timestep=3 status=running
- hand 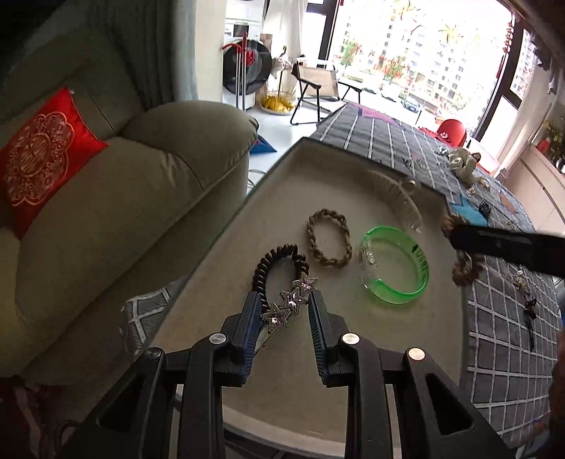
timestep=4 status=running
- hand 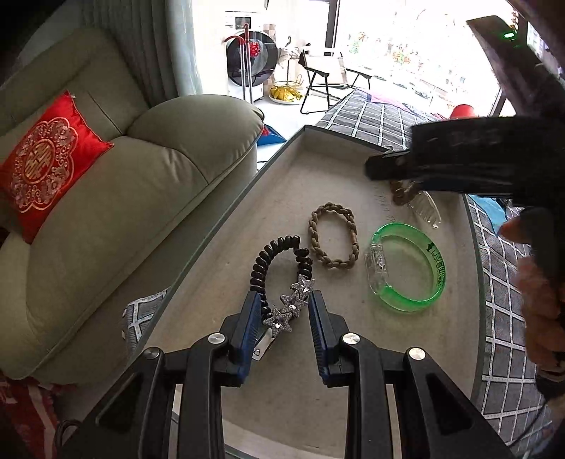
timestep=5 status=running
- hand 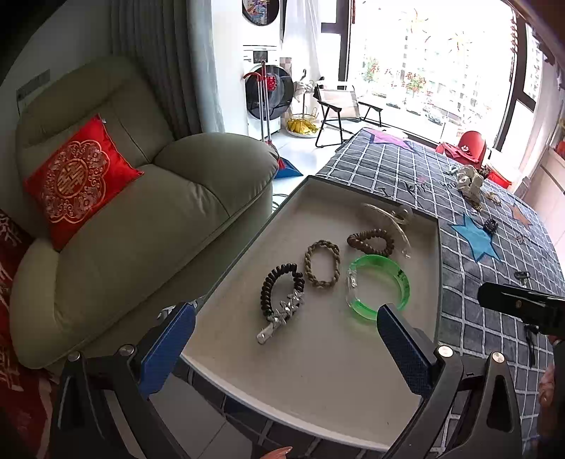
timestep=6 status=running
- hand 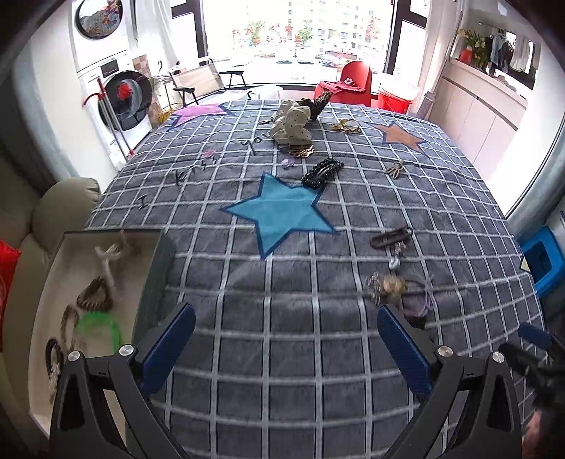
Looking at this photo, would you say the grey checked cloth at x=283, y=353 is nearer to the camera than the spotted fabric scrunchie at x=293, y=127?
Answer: yep
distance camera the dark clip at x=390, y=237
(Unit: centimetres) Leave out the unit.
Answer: 22.8
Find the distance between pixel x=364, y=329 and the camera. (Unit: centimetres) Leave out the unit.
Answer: 17.3
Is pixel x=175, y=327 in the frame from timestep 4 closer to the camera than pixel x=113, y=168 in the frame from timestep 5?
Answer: yep
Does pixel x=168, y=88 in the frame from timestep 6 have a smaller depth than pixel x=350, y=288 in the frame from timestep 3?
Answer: nope
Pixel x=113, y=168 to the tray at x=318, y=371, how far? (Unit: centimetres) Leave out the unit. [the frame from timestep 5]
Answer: 78.8
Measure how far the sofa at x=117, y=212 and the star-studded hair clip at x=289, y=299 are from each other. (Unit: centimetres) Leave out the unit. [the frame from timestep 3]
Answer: 37.0
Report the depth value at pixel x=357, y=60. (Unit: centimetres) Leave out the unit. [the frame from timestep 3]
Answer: 146.1
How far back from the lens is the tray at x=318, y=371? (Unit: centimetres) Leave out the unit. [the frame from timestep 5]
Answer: 16.6
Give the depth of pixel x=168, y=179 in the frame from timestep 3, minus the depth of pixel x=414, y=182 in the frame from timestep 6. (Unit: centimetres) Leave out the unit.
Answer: 8.1
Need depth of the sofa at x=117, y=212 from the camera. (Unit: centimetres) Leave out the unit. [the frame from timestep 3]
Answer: 31.4
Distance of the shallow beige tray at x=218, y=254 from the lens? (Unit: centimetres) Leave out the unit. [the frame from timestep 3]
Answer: 15.2
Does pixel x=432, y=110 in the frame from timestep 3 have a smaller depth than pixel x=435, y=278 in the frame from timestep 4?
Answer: nope
